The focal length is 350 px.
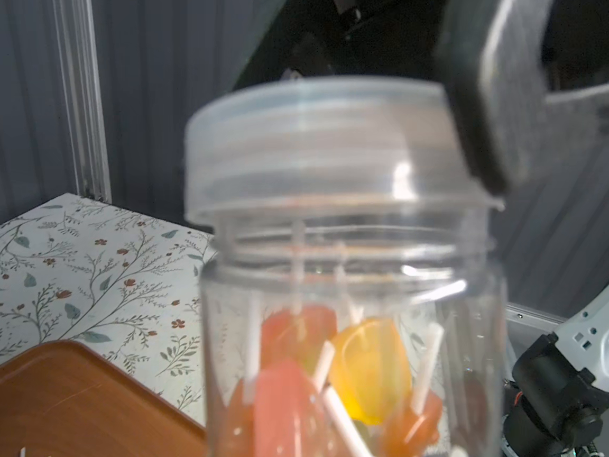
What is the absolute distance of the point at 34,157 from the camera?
63.8 centimetres

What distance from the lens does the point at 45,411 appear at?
37.0 cm

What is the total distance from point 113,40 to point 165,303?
417 mm

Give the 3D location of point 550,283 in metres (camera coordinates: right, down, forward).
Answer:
(0.481, 0.100, 0.636)

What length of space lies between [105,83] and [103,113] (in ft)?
0.168

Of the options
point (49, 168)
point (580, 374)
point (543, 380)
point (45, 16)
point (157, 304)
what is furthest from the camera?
point (49, 168)

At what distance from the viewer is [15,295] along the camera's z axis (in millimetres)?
491

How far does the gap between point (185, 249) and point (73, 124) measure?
29.4 cm

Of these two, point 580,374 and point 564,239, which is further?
point 564,239

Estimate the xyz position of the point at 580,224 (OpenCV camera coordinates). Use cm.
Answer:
(49.4, -0.7, 57.8)

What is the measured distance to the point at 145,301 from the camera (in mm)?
516

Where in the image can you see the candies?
(336,395)

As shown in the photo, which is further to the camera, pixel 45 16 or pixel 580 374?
pixel 45 16

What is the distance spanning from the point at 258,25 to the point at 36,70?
0.653 metres

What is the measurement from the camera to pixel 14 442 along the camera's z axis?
0.344 metres

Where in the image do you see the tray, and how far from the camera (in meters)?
[6, 407], 0.369 meters

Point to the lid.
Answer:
[319, 143]

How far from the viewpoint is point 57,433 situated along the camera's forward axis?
0.355m

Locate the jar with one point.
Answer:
(353, 369)

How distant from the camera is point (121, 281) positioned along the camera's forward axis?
1.770 ft

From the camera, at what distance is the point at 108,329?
1.535 feet
